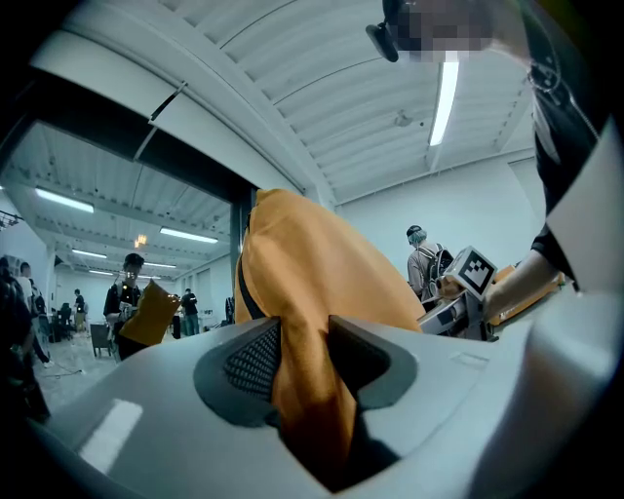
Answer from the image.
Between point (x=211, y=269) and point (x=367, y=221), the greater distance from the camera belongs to point (x=211, y=269).
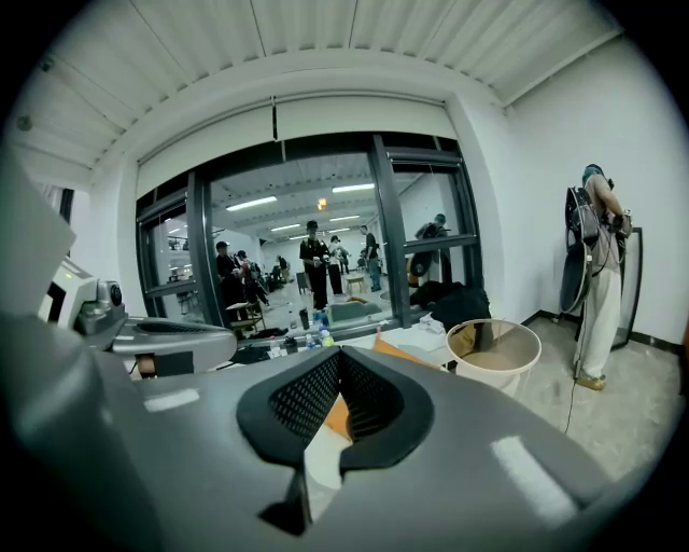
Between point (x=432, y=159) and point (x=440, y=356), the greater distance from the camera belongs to point (x=432, y=159).
